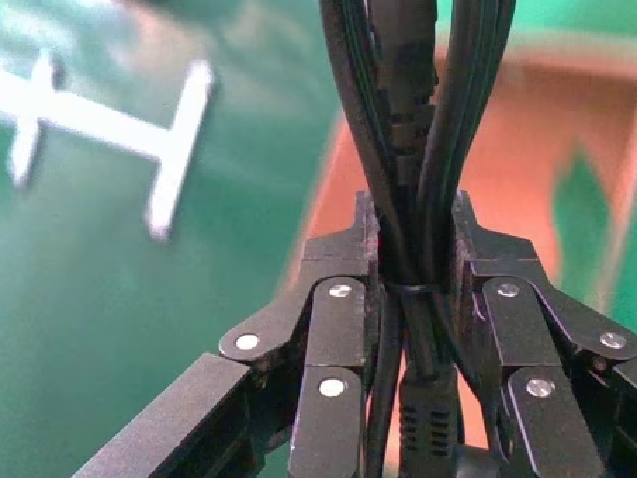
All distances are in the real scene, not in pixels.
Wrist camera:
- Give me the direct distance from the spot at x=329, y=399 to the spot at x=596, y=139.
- 286 millimetres
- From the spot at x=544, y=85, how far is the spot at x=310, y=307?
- 282 millimetres
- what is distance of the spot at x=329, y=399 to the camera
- 93 millimetres
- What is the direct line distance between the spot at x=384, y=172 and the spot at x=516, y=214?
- 227 millimetres
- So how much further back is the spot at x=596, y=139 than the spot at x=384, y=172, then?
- 180 millimetres
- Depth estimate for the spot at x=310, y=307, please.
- 120 millimetres
